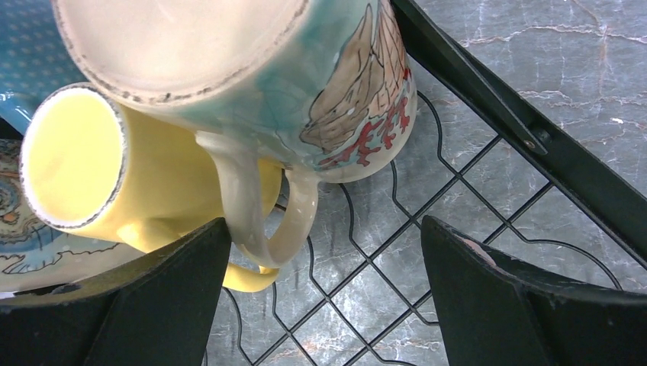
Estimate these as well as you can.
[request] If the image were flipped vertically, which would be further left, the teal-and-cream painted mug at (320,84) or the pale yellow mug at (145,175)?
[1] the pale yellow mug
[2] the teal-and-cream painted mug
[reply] 1
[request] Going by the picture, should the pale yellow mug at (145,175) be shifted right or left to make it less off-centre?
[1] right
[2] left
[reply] 1
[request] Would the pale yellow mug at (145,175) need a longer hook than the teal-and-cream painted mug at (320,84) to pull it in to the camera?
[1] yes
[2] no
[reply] 1
